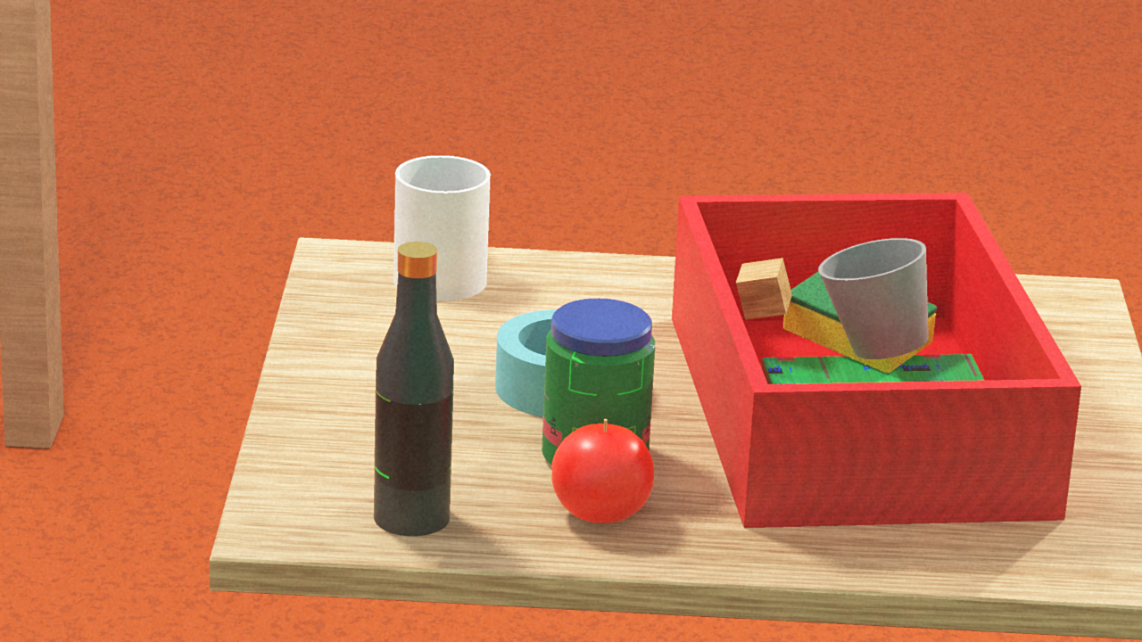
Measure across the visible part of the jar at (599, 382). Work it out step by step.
Real size ≈ 8.6 cm
Endpoints: (544, 380), (652, 384)
Apparent size = √((652 - 544)² + (384 - 380)²) = 108 px
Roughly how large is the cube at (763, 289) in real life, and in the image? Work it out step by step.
Real size ≈ 4.7 cm
Endpoints: (760, 261), (767, 316)
Apparent size = √((767 - 760)² + (316 - 261)²) = 55 px
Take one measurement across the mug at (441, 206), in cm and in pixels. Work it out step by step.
Real size ≈ 13.5 cm
Endpoints: (440, 300), (443, 156)
Apparent size = √((443 - 440)² + (300 - 156)²) = 144 px
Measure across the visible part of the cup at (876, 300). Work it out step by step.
Real size ≈ 7.6 cm
Endpoints: (836, 310), (926, 288)
Apparent size = √((926 - 836)² + (310 - 288)²) = 93 px
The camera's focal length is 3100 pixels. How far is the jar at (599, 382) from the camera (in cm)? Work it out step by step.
Depth = focal length · real size / apparent size = 3100 · 8.6 / 108 = 246.9 cm
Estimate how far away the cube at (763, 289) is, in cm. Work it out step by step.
Depth = focal length · real size / apparent size = 3100 · 4.7 / 55 = 264.9 cm
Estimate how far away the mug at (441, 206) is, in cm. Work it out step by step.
Depth = focal length · real size / apparent size = 3100 · 13.5 / 144 = 290.6 cm
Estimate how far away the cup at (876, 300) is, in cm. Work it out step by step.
Depth = focal length · real size / apparent size = 3100 · 7.6 / 93 = 253.3 cm
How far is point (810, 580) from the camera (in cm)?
237.5
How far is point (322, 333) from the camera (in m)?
2.73
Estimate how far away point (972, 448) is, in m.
2.44
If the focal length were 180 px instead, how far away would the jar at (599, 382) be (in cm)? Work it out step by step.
Depth = focal length · real size / apparent size = 180 · 8.6 / 108 = 14.3 cm
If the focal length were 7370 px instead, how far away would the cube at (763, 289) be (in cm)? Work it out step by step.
Depth = focal length · real size / apparent size = 7370 · 4.7 / 55 = 629.8 cm
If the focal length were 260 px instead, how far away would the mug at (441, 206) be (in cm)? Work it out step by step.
Depth = focal length · real size / apparent size = 260 · 13.5 / 144 = 24.4 cm
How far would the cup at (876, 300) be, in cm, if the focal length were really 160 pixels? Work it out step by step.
Depth = focal length · real size / apparent size = 160 · 7.6 / 93 = 13.1 cm
